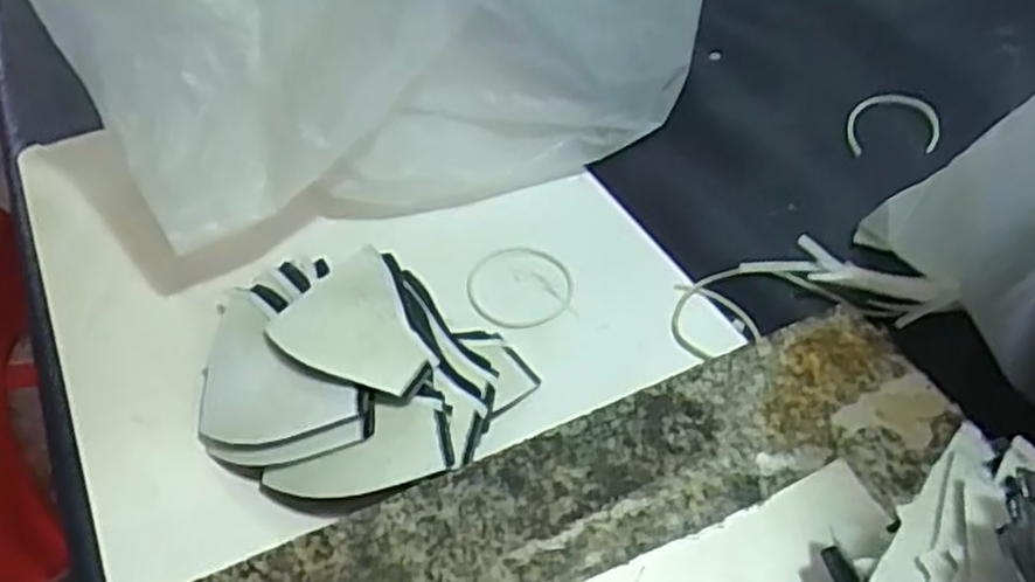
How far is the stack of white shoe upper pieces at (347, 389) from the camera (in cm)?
33.7
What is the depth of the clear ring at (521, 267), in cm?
38.4
